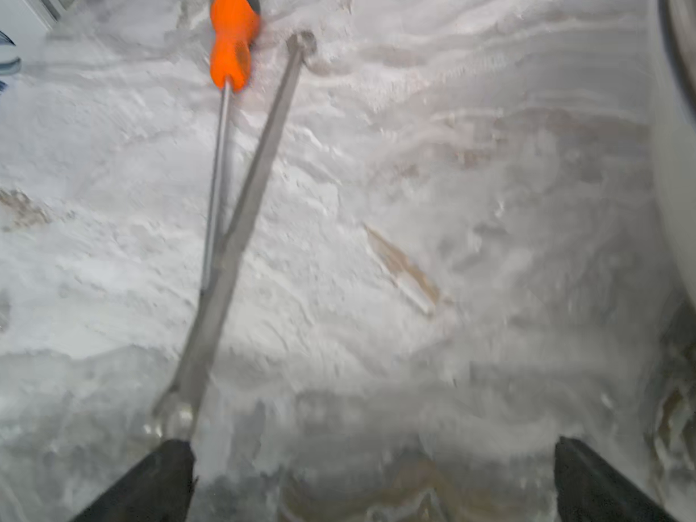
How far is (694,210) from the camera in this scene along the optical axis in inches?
2.75

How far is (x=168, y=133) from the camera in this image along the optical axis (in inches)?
9.48

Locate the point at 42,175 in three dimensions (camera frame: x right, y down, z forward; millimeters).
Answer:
(-181, -48, 240)

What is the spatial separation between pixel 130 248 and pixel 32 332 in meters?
0.051

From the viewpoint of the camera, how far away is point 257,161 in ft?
0.696

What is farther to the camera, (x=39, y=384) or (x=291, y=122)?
(x=291, y=122)

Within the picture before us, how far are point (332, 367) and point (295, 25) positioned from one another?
246 mm

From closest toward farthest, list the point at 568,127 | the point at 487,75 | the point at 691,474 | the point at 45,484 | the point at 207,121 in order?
the point at 691,474
the point at 45,484
the point at 568,127
the point at 487,75
the point at 207,121

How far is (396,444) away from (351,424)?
0.017m

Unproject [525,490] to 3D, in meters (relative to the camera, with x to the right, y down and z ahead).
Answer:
(0.057, 0.068, 0.119)

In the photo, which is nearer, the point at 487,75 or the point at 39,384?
the point at 39,384

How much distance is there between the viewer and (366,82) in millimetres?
236

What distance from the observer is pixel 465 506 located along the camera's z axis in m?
0.120

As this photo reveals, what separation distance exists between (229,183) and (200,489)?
0.135m

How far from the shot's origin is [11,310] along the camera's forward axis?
0.192 meters

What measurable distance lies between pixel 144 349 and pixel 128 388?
1.5 centimetres

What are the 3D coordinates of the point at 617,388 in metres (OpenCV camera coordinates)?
(0.094, 0.041, 0.127)

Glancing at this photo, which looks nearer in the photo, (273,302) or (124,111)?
(273,302)

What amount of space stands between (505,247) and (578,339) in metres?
0.045

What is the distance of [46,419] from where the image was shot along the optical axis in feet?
0.528

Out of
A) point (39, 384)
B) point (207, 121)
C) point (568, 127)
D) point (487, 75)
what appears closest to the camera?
point (39, 384)

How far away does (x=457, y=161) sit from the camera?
0.627 feet

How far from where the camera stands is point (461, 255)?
164 millimetres
